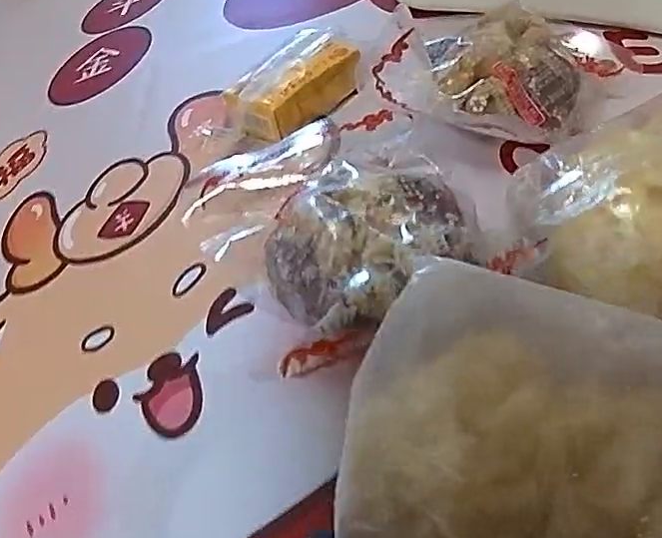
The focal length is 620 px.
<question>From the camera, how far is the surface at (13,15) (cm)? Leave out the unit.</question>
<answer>38.1</answer>
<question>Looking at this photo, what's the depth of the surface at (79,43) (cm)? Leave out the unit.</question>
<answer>30.6</answer>
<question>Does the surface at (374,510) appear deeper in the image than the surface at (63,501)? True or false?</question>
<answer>False</answer>
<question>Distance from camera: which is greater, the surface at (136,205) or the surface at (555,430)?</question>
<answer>surface at (136,205)</answer>
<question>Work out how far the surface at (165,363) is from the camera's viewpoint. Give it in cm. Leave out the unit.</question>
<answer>16.2</answer>
